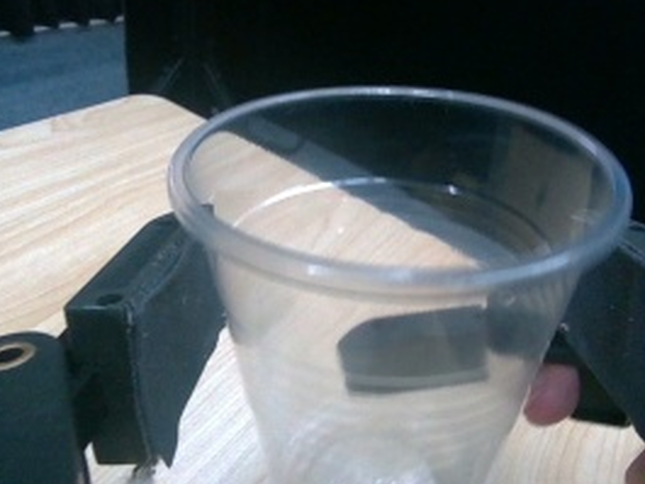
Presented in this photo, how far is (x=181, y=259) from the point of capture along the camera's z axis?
0.08 m

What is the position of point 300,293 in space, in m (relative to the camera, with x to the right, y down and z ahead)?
(-0.003, 0.006, 0.067)

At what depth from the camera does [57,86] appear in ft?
5.87

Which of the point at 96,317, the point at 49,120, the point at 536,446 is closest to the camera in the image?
the point at 96,317

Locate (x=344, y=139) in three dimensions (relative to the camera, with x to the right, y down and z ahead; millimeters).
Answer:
(5, -24, 126)

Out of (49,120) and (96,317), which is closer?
(96,317)

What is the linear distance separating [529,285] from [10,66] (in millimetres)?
2190

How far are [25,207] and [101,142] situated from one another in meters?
0.10

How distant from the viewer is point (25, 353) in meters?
0.07

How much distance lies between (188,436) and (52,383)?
206mm

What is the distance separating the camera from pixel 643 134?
33.25 inches

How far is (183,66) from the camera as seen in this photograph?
4.537ft

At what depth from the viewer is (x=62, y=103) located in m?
1.70

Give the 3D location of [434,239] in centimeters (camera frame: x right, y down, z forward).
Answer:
(2.9, -0.1, 13.3)

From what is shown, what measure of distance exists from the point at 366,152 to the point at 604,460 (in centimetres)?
24.9

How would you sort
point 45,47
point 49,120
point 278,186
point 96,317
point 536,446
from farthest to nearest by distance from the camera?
1. point 45,47
2. point 49,120
3. point 536,446
4. point 278,186
5. point 96,317

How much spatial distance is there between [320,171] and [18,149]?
0.38 metres

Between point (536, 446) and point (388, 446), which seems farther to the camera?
point (536, 446)

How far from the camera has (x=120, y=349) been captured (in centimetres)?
7.1

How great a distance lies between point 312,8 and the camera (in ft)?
3.70

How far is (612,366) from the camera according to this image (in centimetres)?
8.5

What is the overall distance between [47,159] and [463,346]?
1.383 feet

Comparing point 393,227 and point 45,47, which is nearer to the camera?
point 393,227
